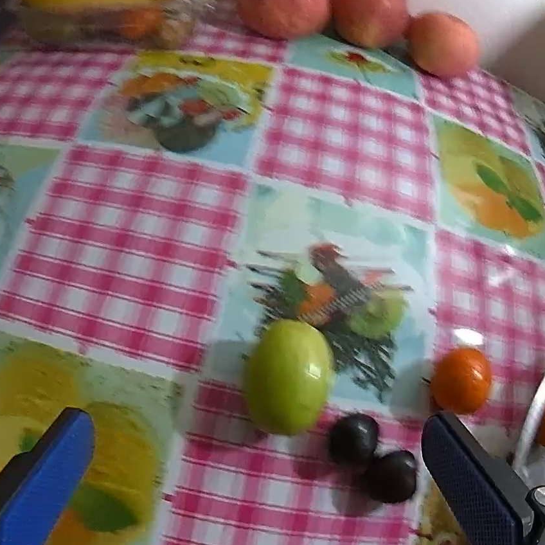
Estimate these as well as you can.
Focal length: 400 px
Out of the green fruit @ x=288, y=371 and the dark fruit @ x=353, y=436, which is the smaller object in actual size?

The dark fruit

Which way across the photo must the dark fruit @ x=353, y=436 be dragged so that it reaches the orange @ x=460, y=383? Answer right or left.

Right

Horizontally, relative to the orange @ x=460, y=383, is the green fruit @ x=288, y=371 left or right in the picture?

Left

